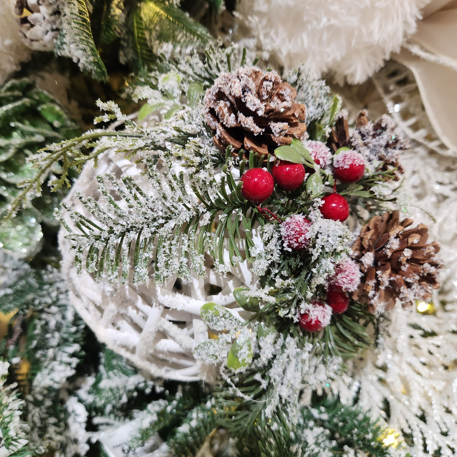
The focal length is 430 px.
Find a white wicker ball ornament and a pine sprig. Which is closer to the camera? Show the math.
White wicker ball ornament: at (148, 304), depth ≈ 18.3 cm
Pine sprig: at (162, 224), depth ≈ 16.3 cm
Depths: 16.3 < 18.3
Answer: pine sprig
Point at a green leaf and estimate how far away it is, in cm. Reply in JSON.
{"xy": [294, 155], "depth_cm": 16.4}
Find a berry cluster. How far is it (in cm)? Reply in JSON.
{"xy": [302, 226], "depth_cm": 16.0}
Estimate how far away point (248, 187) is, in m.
0.158
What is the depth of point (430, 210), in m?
0.256
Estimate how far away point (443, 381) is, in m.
0.235
